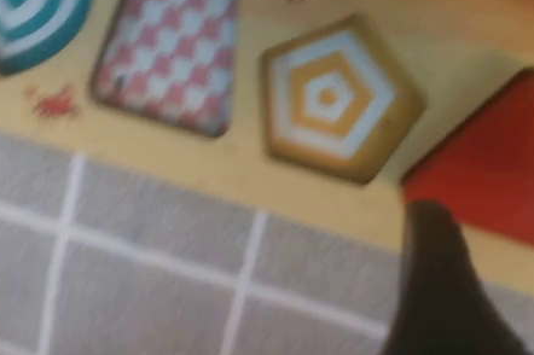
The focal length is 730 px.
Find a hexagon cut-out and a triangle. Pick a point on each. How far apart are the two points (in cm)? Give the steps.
Hexagon cut-out: at (328, 99), depth ≈ 16.3 cm
Triangle: at (503, 168), depth ≈ 15.7 cm
Difference across the image ≈ 4.0 cm
Depth difference = 16.3 − 15.7 = 0.6 cm
Total distance = √(difference across the image² + depth difference²) = √(4.0² + 0.6²) = 4.0 cm
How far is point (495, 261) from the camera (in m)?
0.16
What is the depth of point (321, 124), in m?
0.17
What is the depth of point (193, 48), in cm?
16.7
